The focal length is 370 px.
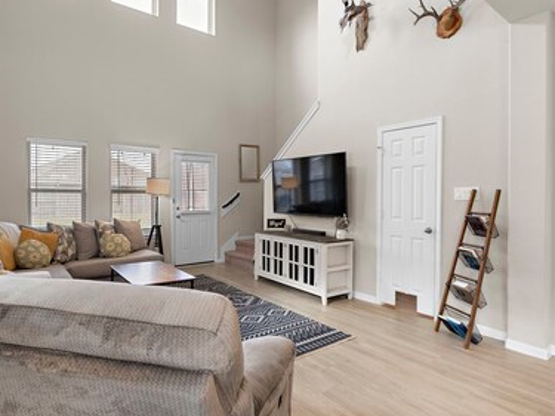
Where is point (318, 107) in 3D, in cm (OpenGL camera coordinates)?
(52, 132, -484)

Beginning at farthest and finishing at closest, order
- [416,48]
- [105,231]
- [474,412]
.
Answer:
[105,231]
[416,48]
[474,412]

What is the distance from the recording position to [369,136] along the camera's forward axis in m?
4.26

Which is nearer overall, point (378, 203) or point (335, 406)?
point (335, 406)

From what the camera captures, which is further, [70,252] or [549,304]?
[70,252]

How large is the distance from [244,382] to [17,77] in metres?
5.52

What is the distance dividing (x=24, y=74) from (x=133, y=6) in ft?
6.90

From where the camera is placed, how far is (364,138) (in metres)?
4.30

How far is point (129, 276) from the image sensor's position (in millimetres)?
3583

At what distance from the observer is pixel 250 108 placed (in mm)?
7224

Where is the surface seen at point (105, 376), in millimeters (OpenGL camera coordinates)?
(-372, -361, -781)

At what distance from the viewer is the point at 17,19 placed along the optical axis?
15.4ft

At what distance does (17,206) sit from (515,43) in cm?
581

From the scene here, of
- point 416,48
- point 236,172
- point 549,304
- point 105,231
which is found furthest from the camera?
point 236,172

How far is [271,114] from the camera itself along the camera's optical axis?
7571 millimetres

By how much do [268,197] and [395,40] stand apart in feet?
8.57

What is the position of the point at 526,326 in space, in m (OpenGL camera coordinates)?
(1.90, -0.91, -3.03)

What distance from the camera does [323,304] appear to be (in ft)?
13.4

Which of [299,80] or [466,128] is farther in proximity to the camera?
[299,80]

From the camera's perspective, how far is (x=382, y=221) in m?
4.17

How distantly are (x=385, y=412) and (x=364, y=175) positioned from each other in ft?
8.75

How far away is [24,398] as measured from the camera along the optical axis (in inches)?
32.7

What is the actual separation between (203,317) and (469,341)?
297cm
